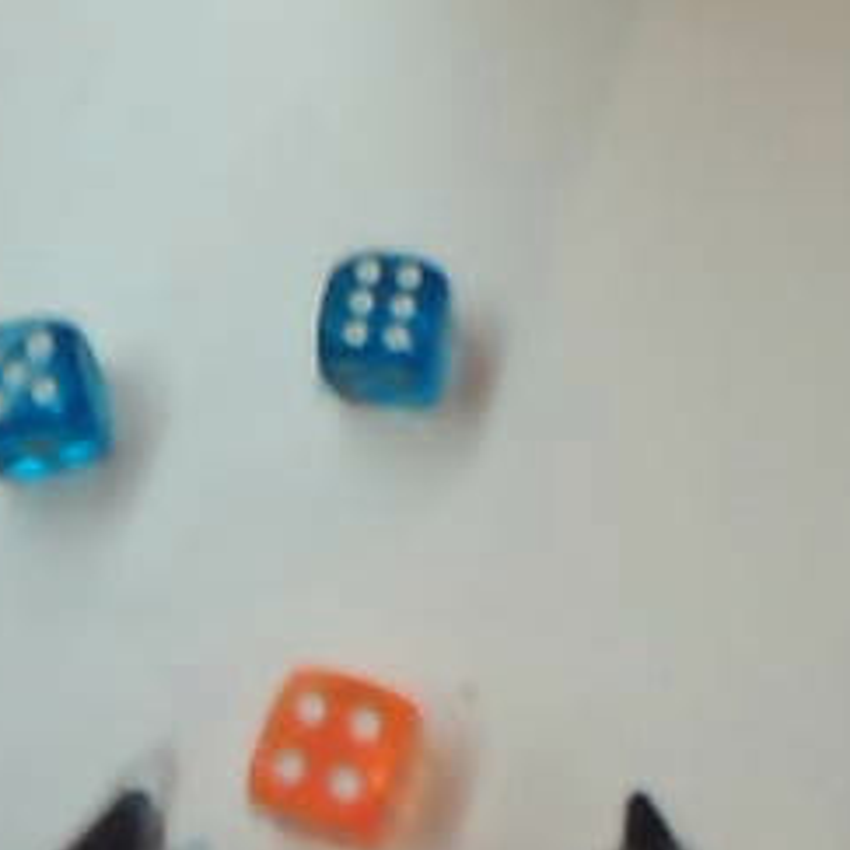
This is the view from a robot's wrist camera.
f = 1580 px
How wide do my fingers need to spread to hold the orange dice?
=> 0.013 metres.
